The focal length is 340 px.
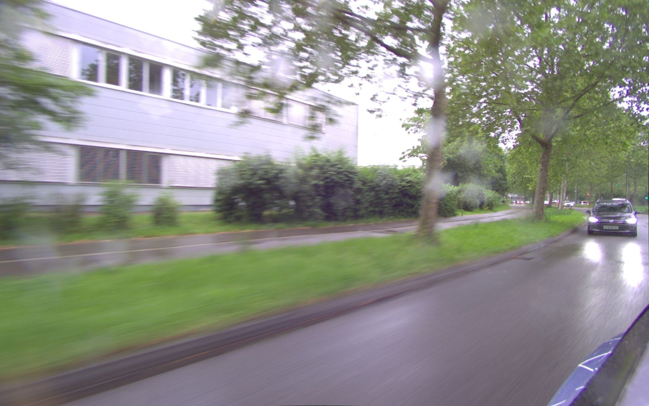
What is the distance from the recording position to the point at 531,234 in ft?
40.3

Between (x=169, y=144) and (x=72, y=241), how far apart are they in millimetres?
11141

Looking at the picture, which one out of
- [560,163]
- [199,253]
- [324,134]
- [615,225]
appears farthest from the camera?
[560,163]

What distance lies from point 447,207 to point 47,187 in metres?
24.1

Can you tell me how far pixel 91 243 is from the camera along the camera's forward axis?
8.98 metres

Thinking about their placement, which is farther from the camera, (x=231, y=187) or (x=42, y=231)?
(x=231, y=187)

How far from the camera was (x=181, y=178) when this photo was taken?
1981 cm

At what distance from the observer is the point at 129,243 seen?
916 cm

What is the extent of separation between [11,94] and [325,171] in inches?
460

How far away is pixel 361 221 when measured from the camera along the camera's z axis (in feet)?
57.5

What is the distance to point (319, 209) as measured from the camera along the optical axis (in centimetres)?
1658

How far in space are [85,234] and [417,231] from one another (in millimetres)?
9867

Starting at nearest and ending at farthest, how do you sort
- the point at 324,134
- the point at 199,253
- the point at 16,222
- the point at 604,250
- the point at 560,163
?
the point at 199,253 → the point at 16,222 → the point at 604,250 → the point at 324,134 → the point at 560,163

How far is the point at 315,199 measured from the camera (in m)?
16.1

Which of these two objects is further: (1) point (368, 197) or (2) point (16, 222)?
(1) point (368, 197)

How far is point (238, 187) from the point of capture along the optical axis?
14988 millimetres

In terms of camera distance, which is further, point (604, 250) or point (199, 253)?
point (604, 250)

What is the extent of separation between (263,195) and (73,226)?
21.0ft

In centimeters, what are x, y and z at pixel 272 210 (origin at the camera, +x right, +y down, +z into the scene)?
(-205, 46, 1440)

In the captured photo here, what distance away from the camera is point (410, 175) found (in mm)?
21853

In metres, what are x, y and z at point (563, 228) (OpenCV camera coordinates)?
(11.56, 1.33, 15.91)

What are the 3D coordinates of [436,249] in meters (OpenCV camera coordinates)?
(3.04, 1.26, 8.73)

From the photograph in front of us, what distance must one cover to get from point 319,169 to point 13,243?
11.6 metres
